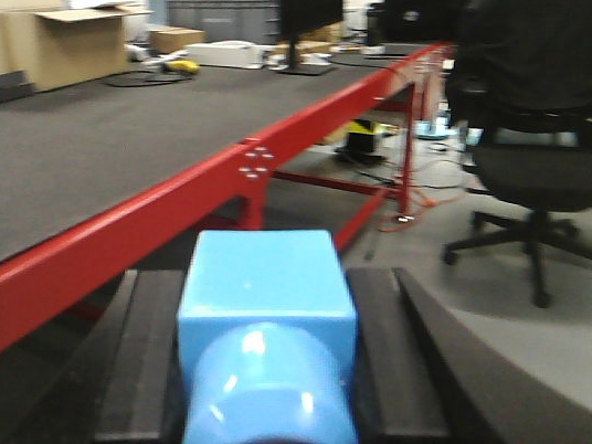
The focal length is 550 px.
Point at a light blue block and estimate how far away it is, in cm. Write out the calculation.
Pixel: (265, 328)
Endpoints: (178, 338), (356, 336)
Apparent size = sqrt((356 - 178)^2 + (338 - 336)^2) = 178 px
Real size: about 3.0 cm
Distance = focal length * real size / apparent size = 550 * 3.0 / 178 = 9.3 cm
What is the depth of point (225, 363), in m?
0.085
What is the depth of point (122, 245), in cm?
82.9
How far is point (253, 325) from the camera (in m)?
0.090
